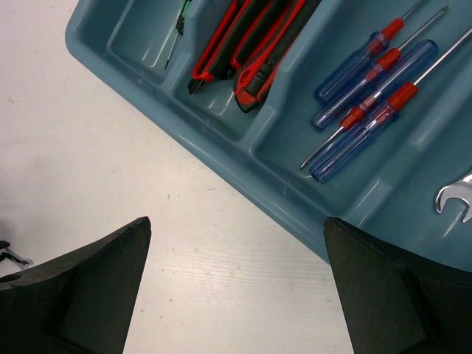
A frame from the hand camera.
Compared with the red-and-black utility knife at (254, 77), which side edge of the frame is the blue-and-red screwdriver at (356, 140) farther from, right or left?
left
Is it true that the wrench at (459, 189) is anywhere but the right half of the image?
no
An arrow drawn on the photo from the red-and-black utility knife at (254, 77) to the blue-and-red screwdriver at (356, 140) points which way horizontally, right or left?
right
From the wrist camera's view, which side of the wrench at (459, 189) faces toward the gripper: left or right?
left
